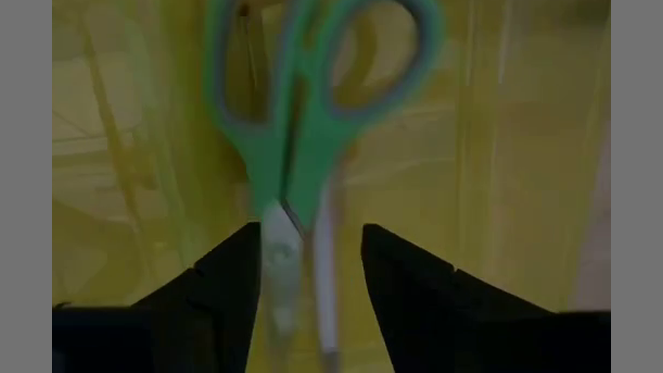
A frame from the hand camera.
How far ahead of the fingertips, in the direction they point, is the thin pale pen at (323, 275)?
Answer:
0.038 metres
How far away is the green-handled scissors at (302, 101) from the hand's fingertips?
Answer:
0.046 metres
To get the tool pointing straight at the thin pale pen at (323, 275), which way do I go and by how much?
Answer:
0.007 metres to the right, 0.039 metres down
